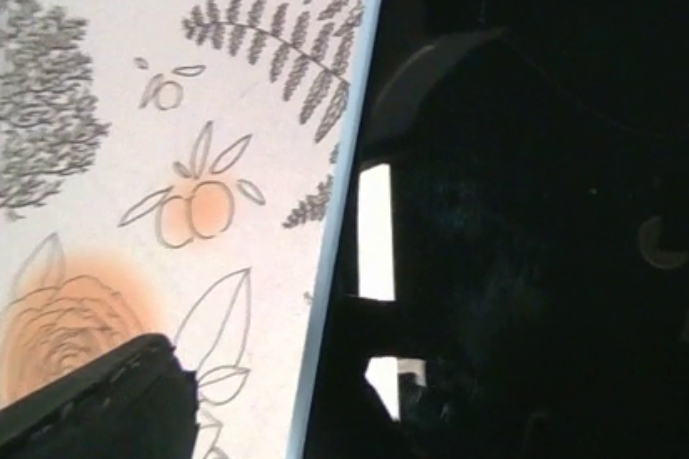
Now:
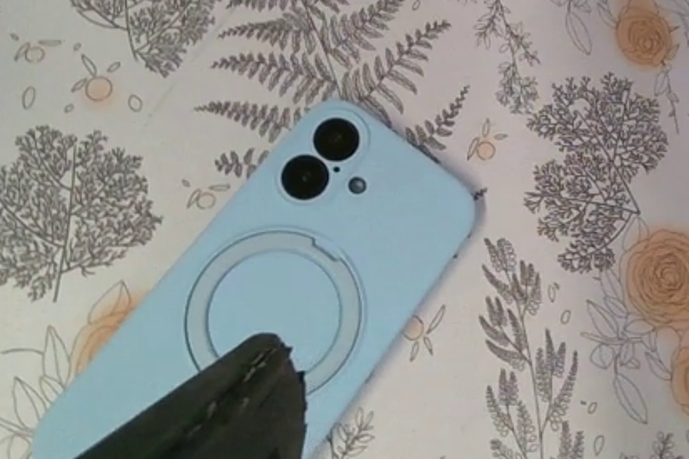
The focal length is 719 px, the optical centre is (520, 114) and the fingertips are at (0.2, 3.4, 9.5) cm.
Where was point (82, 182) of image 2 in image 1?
[15, 66]
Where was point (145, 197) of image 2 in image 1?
[88, 91]
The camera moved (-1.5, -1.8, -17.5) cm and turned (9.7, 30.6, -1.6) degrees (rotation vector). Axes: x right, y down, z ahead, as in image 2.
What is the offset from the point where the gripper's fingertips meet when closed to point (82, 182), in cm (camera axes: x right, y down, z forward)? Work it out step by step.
Same point in image 1: (15, 66)
Lens distortion: small
With the camera's turn undone = (15, 66) rotated by (-9.7, -30.6, 1.6) degrees = (-1069, 168)
Parallax in x = -1069 - 82 = -1151 px
Pixels from centre = -1069 - 520 = -1589 px
Depth = (focal length * move right - pixels from centre * move ahead) / parallax = (719 * (-1.5) - (-1589) * (-17.5)) / (-1151) = (-1078.5 - 27807.5) / (-1151) = -28886 / (-1151) = 25.1 cm
Right of the camera = (x - centre x) * depth / focal length = (82 - 520) * 25.1 / 719 = -15.3 cm
Down from the camera = (y - centre y) * depth / focal length = (182 - 114) * 25.1 / 719 = 2.4 cm
Offset = (right, down, depth) - fingertips = (-15.3, 2.4, 25.1) - (0.2, 3.4, 9.5) = (-15.5, -1.0, 15.6) cm
Between the fingers? no
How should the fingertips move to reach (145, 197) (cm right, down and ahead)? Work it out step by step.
Same point in image 1: (88, 91)
Lens distortion: small
With the camera's turn undone = (88, 91) rotated by (-9.7, -30.6, 1.6) degrees = (-823, 218)
Parallax in x = -823 - 145 = -968 px
Pixels from centre = -823 - 520 = -1343 px
Depth = (focal length * move right - pixels from centre * move ahead) / parallax = (719 * (-1.5) - (-1343) * (-17.5)) / (-968) = (-1078.5 - 23502.5) / (-968) = -24581 / (-968) = 25.4 cm
Right of the camera = (x - centre x) * depth / focal length = (145 - 520) * 25.4 / 719 = -13.2 cm
Down from the camera = (y - centre y) * depth / focal length = (197 - 114) * 25.4 / 719 = 2.9 cm
Offset = (right, down, depth) - fingertips = (-13.2, 2.9, 25.4) - (0.2, 3.4, 9.5) = (-13.4, -0.5, 15.9) cm
Between the fingers? no
